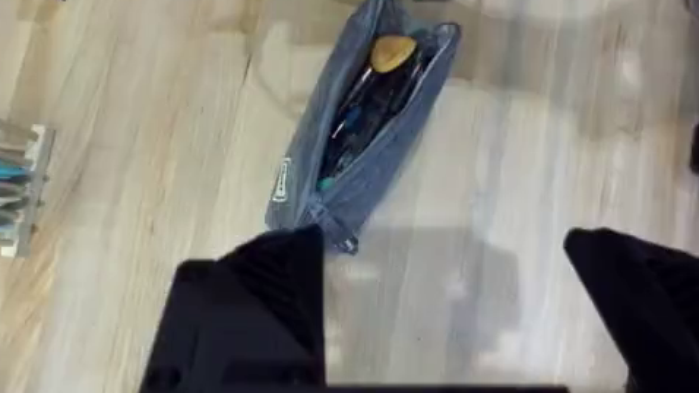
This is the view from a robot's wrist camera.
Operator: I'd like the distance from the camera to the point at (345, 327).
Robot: The camera is 470 millimeters from the point at (345, 327).
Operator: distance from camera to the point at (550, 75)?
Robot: I'd say 497 millimeters.
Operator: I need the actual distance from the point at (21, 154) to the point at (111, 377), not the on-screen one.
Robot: That's roughly 227 millimeters.
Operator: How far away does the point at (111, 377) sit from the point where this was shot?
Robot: That's 471 millimeters.
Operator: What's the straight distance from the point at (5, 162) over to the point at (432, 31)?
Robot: The distance is about 403 millimeters.
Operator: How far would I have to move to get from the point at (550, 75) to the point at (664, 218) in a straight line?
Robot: approx 159 millimeters
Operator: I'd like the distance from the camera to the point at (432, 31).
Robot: 468 millimeters from the camera.
